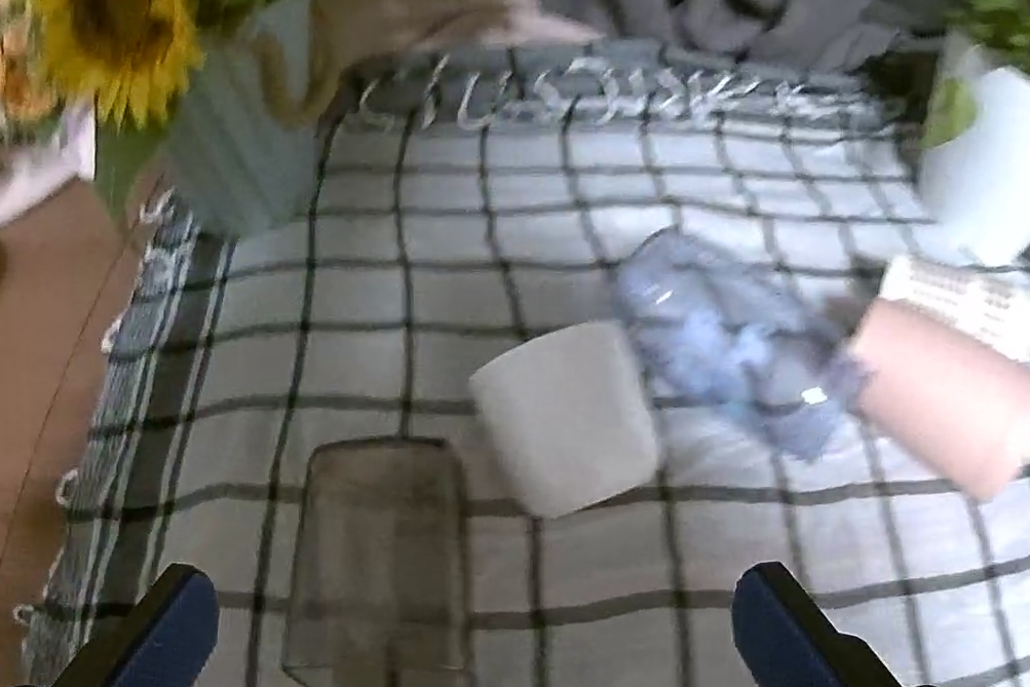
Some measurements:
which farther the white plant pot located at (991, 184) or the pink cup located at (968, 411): white plant pot
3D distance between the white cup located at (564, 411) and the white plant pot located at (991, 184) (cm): 36.8
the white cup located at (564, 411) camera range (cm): 23.4
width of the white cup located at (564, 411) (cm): 6.2
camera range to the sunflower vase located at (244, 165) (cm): 35.5
